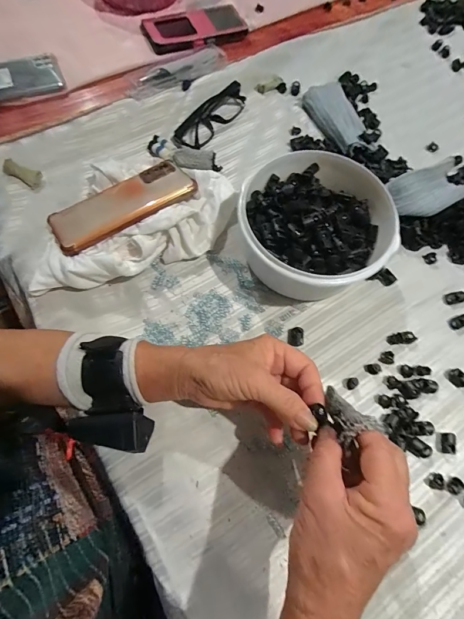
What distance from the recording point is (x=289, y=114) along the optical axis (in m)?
0.505

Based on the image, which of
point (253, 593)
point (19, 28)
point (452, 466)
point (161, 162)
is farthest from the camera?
point (19, 28)

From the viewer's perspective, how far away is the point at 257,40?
1.949 feet

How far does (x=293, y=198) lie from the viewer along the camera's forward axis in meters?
0.345

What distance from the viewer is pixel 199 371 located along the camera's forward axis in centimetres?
26.3

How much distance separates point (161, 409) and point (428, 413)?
10.71 inches

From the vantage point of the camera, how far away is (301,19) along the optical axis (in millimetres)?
645

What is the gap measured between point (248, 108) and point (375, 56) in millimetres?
287

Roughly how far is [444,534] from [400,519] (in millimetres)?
159

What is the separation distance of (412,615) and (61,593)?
0.936 ft

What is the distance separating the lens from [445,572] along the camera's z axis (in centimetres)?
28.3

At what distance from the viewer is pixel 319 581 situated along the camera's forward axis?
184 mm

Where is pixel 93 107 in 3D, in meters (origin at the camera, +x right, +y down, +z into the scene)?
(-0.218, -0.317, 0.515)

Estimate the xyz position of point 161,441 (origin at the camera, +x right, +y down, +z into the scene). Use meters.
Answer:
(-0.066, 0.124, 0.308)

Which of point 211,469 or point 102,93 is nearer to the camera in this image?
point 211,469

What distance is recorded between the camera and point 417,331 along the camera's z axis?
369 mm

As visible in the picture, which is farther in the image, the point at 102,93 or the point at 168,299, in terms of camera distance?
the point at 102,93

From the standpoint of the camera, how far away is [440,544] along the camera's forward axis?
0.288m

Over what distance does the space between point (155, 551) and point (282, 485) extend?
4.83 inches

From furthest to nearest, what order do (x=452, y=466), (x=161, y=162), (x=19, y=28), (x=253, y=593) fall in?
(x=19, y=28), (x=161, y=162), (x=452, y=466), (x=253, y=593)

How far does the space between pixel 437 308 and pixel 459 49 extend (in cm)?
54.8

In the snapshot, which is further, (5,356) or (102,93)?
(102,93)

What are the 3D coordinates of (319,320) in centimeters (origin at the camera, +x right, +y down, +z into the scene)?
(9.9, 1.3, 36.9)
